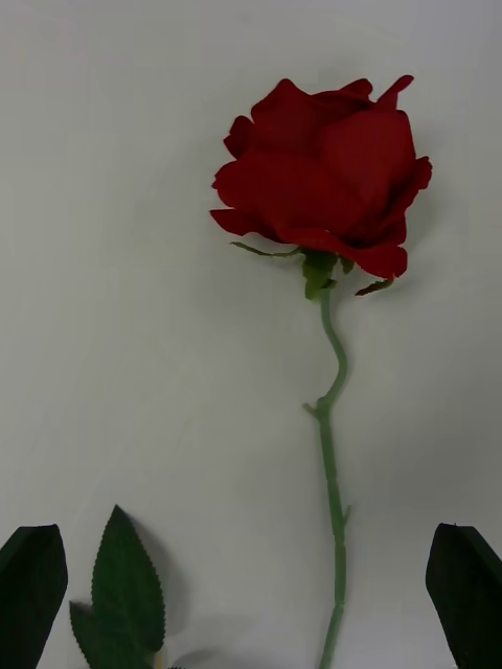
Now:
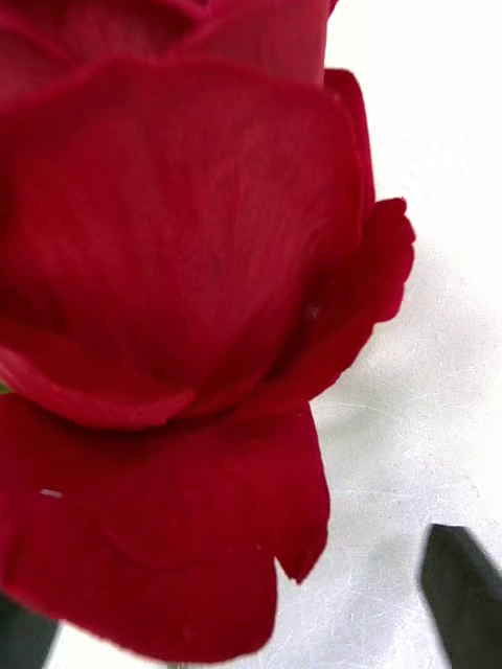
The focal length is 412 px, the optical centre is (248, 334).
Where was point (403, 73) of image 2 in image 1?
[426, 109]
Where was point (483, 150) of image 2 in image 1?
[470, 141]
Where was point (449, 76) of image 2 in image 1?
[449, 109]
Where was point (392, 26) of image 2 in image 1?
[419, 89]
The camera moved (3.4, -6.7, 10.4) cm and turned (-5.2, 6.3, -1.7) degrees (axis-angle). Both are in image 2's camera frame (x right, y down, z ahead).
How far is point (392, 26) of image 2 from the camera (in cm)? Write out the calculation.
Match in image 1: (419, 89)
Lens distortion: too large to triangulate
Estimated depth ≈ 9.3 cm
